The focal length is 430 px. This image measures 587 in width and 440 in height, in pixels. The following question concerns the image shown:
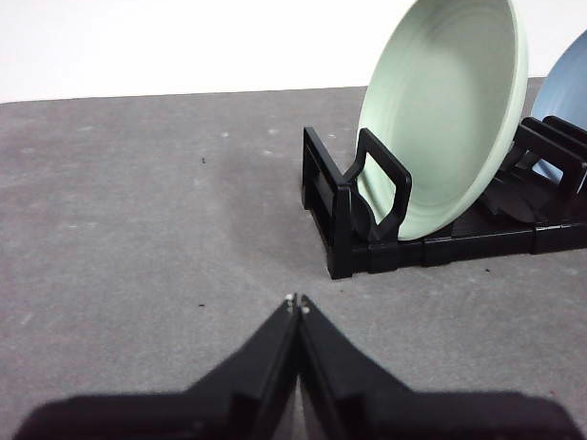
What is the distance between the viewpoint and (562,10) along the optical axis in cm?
75.7

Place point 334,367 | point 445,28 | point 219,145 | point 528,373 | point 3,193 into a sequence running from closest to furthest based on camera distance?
1. point 334,367
2. point 528,373
3. point 445,28
4. point 3,193
5. point 219,145

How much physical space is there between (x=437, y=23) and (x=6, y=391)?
0.40 metres

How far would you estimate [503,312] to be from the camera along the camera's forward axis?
29.7 centimetres

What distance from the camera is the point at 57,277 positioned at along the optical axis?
0.33 m

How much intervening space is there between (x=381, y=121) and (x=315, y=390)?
357 mm

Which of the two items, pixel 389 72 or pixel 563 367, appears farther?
pixel 389 72

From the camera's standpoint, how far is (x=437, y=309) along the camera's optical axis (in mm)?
300

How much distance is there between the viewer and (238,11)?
680mm

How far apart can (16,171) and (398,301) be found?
16.68 inches

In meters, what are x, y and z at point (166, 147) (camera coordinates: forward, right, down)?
(0.531, -0.155, -0.089)

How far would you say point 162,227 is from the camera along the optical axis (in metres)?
0.38

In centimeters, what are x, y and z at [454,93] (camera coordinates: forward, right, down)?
(33.2, 12.3, -9.7)

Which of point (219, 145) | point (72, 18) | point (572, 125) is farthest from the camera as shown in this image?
point (72, 18)

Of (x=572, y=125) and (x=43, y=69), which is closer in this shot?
(x=572, y=125)

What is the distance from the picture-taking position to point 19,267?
333 millimetres

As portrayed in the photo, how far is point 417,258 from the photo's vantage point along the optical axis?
1.098ft

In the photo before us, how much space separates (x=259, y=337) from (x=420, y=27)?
35.1 cm

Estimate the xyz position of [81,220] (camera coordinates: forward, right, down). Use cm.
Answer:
(39.1, -19.0, 0.0)

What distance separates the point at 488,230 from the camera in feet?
1.13

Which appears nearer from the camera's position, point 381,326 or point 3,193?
point 381,326

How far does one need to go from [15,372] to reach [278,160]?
12.98 inches

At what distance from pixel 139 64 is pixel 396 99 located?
46.6 centimetres
